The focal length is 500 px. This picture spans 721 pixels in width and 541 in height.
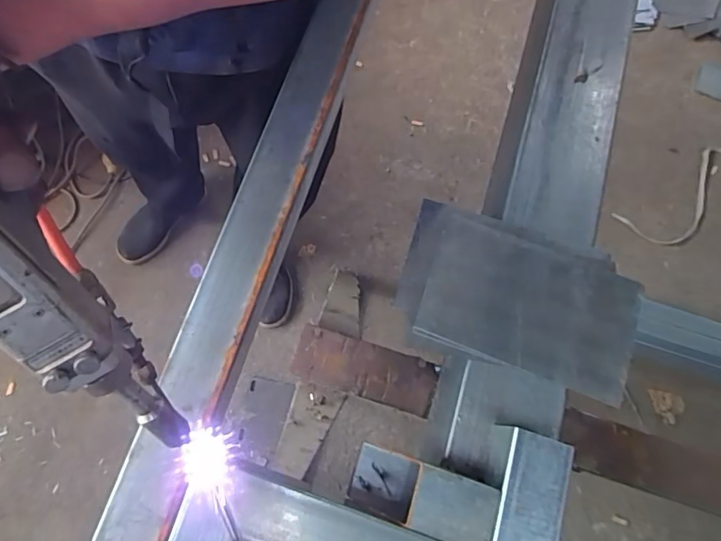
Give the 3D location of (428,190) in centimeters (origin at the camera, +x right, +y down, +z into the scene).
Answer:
(17.3, -20.9, 131.4)

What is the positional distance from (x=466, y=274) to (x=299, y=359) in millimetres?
172

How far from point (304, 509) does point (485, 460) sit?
13.5cm

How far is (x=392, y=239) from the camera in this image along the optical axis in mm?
1258

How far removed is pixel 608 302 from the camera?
1.339 feet

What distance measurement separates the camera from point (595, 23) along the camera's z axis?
0.488 m

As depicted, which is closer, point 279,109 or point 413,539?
point 413,539

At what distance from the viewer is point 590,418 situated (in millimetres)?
480

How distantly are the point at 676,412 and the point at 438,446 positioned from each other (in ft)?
3.359

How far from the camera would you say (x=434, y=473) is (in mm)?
340

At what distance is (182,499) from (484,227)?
29.6cm

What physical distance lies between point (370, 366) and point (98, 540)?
0.245 m

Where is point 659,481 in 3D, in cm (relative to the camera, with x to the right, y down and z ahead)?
(26.1, 18.4, 48.1)

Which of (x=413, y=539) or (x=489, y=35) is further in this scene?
(x=489, y=35)

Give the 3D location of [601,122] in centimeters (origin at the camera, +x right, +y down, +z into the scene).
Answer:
(21.5, -13.4, 46.7)

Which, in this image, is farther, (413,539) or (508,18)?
(508,18)

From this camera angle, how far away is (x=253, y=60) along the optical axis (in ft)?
1.443

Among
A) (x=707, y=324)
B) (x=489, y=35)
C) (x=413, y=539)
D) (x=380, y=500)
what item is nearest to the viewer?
(x=413, y=539)

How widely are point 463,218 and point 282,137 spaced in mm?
161

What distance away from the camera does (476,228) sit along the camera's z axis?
418 mm

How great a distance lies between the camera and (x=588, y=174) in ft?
1.471

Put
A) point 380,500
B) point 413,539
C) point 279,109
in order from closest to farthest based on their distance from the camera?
point 413,539 < point 380,500 < point 279,109

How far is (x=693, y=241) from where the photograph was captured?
1.316 metres
